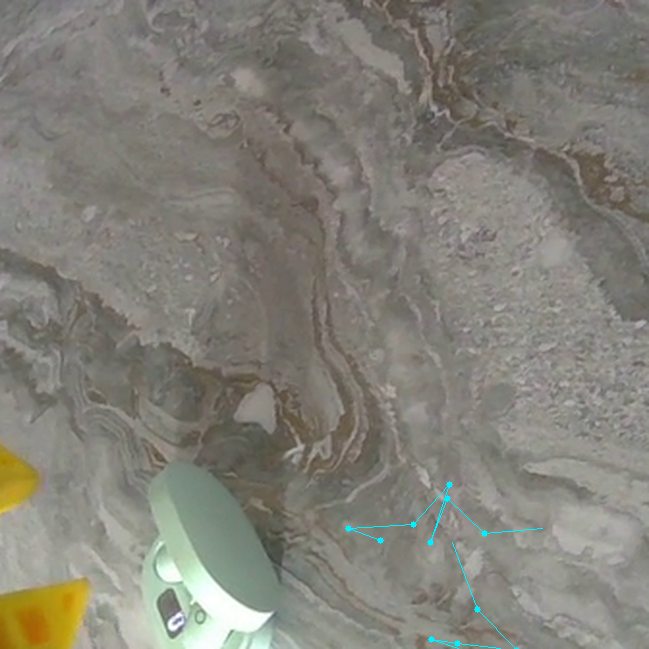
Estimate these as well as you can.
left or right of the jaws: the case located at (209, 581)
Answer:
left
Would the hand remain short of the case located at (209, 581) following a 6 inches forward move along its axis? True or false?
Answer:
false
